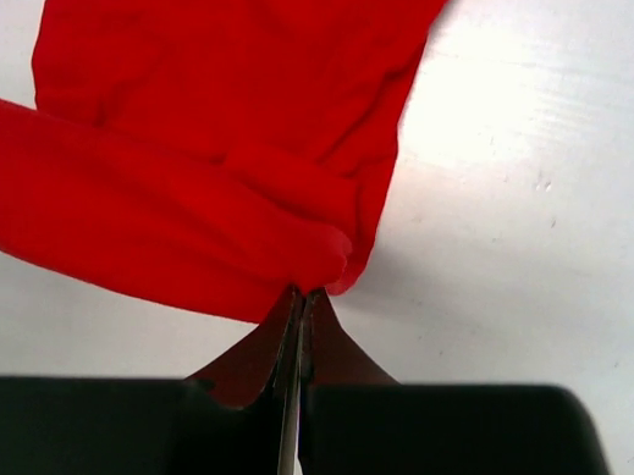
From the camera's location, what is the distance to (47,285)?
0.355 metres

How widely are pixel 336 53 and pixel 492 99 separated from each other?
94 millimetres

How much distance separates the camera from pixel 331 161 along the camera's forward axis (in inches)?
11.44

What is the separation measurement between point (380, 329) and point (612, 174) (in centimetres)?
16.3

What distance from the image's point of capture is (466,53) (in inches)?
10.69

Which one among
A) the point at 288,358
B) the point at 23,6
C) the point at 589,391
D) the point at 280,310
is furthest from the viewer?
the point at 23,6

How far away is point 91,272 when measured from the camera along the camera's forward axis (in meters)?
0.162

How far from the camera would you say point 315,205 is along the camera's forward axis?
283 mm

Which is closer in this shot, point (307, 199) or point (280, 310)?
point (280, 310)

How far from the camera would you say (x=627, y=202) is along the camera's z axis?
264 millimetres

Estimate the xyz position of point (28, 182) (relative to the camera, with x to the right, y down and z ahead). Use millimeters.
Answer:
(-97, -18, 162)

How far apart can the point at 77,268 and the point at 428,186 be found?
19.7 cm

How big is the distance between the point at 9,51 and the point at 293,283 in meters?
0.316

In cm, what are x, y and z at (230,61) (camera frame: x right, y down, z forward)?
(-5.3, -10.7, 29.2)

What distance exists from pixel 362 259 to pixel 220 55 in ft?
0.495

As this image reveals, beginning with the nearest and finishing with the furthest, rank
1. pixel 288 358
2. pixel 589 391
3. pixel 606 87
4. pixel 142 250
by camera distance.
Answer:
pixel 288 358 < pixel 142 250 < pixel 606 87 < pixel 589 391

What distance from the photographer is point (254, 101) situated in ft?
0.957

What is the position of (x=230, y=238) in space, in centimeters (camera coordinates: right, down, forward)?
(-2.6, 0.0, 14.7)

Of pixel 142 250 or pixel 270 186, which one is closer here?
pixel 142 250

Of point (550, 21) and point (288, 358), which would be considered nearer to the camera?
point (288, 358)

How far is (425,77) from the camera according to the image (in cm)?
27.8

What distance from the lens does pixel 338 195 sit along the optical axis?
28.5 centimetres

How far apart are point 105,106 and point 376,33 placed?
18.1cm
